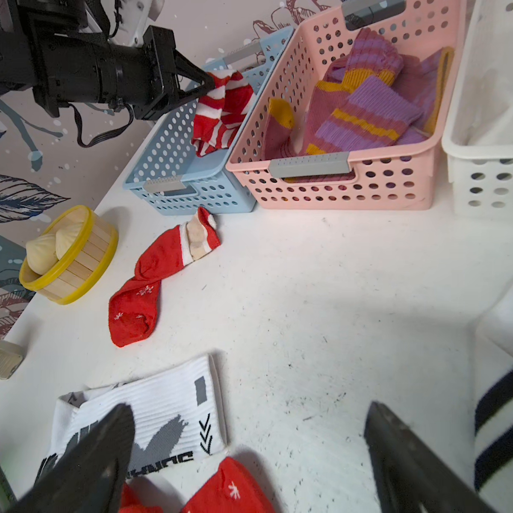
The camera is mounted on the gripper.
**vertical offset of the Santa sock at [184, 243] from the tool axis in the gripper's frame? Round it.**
You'd move 8 cm down.

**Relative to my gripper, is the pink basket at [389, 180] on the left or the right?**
I'm going with right.

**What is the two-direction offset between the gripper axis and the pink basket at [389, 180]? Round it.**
Shift 13 cm right and 3 cm up.

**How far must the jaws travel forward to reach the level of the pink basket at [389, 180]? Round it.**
The pink basket at [389, 180] is 20 cm ahead.

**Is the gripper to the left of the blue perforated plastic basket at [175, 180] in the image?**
nope

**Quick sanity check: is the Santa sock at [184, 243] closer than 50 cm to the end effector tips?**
yep

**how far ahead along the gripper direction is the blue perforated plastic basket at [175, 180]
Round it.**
30 cm in the pointing direction.

